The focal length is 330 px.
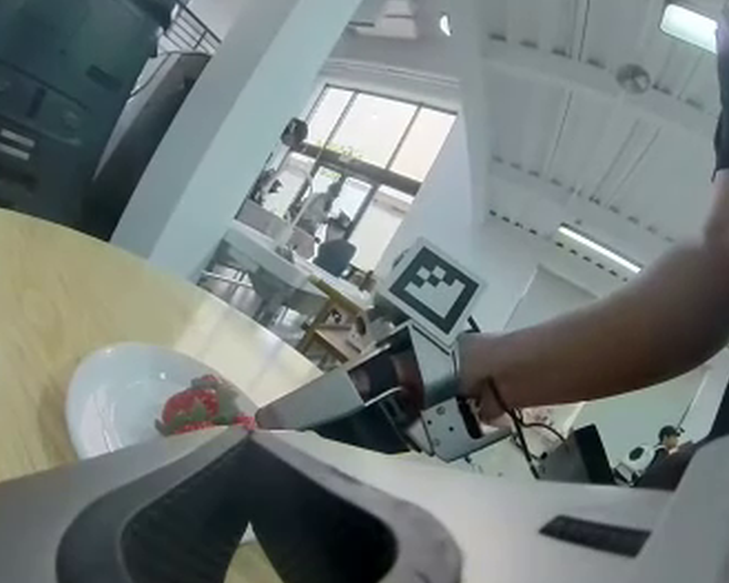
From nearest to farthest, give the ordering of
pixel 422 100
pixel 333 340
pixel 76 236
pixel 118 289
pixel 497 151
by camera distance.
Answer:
1. pixel 118 289
2. pixel 76 236
3. pixel 333 340
4. pixel 497 151
5. pixel 422 100

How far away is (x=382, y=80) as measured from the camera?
17.876 feet

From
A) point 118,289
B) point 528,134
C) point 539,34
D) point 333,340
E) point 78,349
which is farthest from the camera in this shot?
point 528,134

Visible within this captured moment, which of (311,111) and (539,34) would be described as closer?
(539,34)

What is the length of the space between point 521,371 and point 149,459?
23.6cm

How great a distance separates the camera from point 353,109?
5606mm

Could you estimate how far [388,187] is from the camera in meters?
5.479

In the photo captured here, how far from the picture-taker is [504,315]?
17.444 ft

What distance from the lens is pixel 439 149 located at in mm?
5374

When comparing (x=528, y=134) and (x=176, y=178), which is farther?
(x=528, y=134)

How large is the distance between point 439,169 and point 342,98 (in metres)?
2.208

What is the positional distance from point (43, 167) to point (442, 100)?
5.974 metres

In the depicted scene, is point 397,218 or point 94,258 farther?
point 397,218

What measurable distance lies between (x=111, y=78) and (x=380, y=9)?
215.67 inches

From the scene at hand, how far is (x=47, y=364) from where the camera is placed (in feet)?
0.458

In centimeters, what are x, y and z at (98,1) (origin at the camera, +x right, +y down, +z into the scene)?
(-62.3, -75.8, 48.3)

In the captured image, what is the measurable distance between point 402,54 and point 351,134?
5.446 feet

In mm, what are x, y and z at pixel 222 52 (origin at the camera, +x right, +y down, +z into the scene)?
(-363, -687, 748)

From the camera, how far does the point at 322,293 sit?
861 millimetres

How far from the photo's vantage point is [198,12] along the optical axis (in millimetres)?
4229

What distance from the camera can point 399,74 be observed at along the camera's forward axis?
5.300 meters

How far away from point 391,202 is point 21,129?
523.7 cm

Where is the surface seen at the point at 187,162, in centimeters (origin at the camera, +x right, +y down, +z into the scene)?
(-43.2, -32.6, 71.5)
